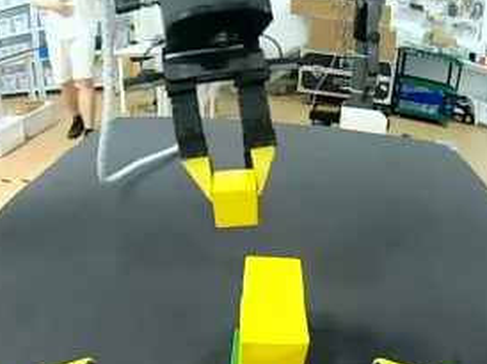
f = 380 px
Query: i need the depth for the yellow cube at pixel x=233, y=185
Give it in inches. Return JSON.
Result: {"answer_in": 10.4}
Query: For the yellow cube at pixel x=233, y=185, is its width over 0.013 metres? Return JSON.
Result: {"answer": true}
